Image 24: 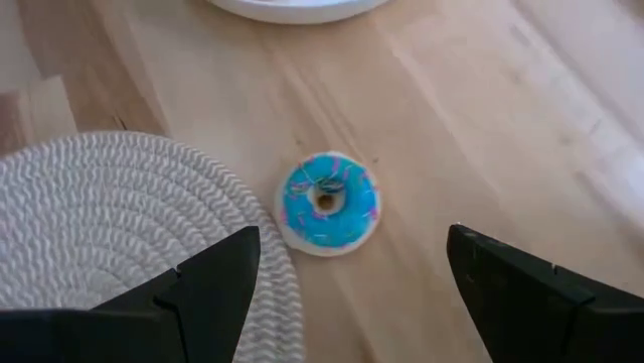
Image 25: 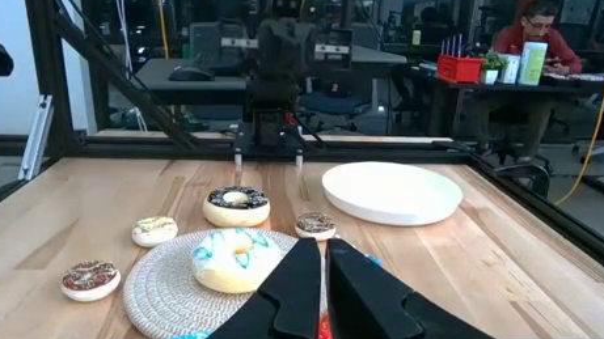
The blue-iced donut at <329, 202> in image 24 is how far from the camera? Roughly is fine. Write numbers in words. fifteen centimetres
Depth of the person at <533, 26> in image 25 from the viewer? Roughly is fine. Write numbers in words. two hundred fifty-four centimetres
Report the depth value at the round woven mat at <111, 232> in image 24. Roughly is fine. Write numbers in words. fifteen centimetres
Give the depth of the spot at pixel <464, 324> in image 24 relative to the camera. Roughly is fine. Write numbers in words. fifteen centimetres
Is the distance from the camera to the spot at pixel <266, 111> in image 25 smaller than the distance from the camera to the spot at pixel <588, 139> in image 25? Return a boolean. true
